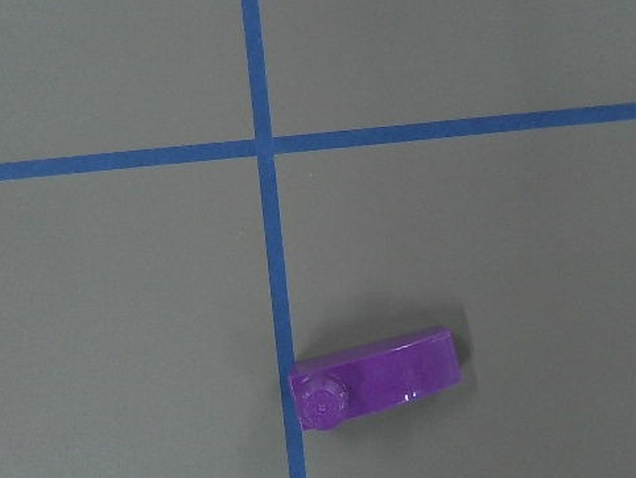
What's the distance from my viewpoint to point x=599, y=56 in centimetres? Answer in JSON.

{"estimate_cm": 36.0}

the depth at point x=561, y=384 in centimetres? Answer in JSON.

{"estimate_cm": 35.8}

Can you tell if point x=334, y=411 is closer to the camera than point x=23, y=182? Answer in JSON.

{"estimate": true}

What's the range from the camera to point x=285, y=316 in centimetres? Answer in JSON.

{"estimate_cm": 36.1}

